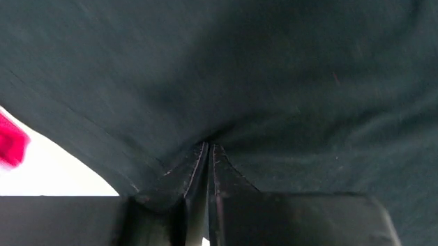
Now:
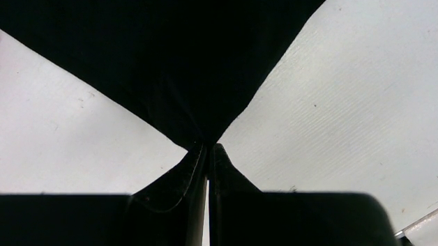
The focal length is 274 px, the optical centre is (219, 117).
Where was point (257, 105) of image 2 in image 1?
hidden
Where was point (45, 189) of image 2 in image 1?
out of view
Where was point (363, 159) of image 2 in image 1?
out of view
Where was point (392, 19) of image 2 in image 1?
out of view
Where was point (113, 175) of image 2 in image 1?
out of view
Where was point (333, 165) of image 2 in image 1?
out of view
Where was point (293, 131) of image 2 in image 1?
out of view
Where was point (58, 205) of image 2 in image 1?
on the gripper
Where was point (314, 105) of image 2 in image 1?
out of view
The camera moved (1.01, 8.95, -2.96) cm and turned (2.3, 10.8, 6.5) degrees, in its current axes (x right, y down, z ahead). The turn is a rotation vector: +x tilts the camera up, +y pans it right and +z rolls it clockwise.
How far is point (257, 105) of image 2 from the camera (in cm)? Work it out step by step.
In image 1: hidden, so can't triangulate
Depth ≈ 20.9 cm
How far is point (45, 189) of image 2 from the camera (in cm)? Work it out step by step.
In image 1: out of view, so can't triangulate
Depth ≈ 22.8 cm
